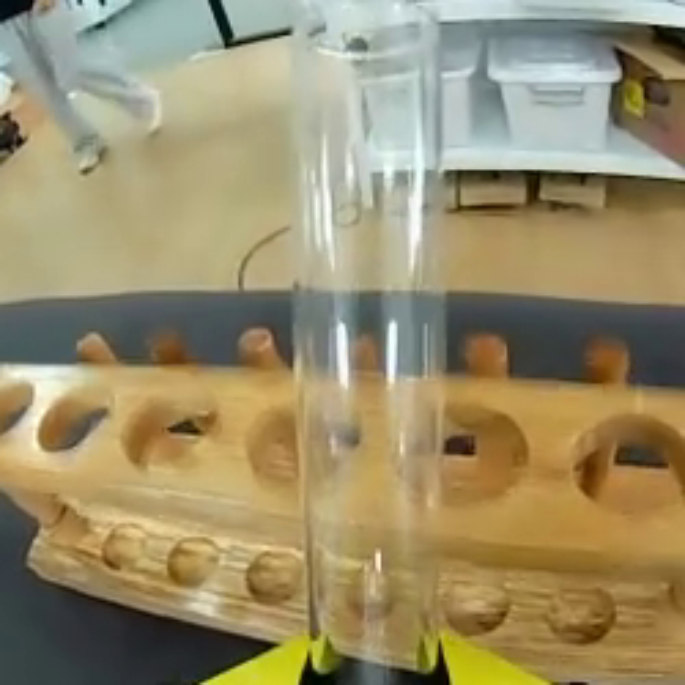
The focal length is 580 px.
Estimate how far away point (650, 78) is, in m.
1.078
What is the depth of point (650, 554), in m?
0.088
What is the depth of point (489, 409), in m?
0.108
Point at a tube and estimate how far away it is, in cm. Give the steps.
Pixel: (368, 297)
Edge pixels: (302, 478), (437, 478)
Size in pixels = 437 - 302 = 135 px
Physical size: about 2.2 cm
Distance from the camera = focal length * physical size / size in pixels = 580 * 2.2 / 135 = 9.5 cm
